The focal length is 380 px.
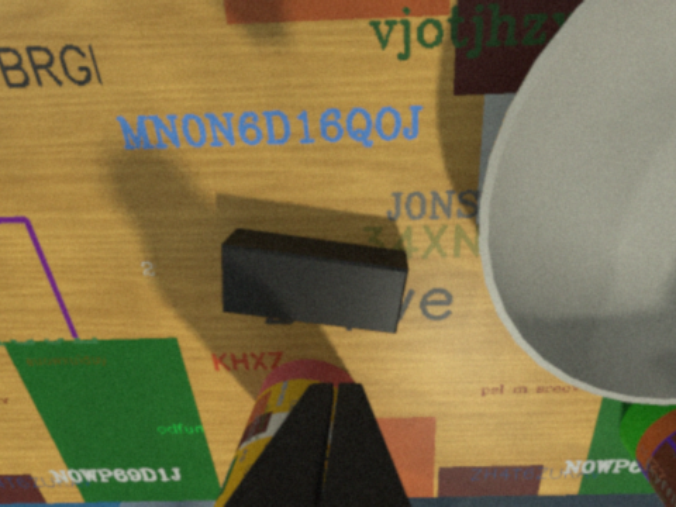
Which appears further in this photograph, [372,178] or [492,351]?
[492,351]

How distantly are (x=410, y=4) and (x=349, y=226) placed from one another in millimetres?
87

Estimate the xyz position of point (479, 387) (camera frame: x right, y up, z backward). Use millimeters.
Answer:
(76, -72, -199)

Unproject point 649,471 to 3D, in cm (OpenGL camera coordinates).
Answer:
(15.6, -10.9, -17.6)

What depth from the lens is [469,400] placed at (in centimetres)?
20.3

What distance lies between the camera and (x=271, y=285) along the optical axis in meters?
0.16

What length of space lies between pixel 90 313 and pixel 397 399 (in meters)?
0.16

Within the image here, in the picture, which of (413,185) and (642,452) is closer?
(413,185)

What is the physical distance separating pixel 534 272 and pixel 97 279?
19.9 centimetres

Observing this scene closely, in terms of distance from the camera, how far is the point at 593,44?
0.12m

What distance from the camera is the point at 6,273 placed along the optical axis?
7.81 inches

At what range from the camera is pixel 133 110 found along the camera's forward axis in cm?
16.1

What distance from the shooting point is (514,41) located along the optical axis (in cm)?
13.5

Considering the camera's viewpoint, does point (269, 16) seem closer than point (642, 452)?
Yes

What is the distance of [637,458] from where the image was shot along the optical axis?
0.614 feet

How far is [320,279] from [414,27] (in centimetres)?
10.1

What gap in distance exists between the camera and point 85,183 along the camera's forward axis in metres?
0.18

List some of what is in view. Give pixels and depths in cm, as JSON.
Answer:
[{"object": "bowl", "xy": [668, 199], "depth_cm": 14.6}, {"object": "block", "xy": [313, 280], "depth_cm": 15.9}]
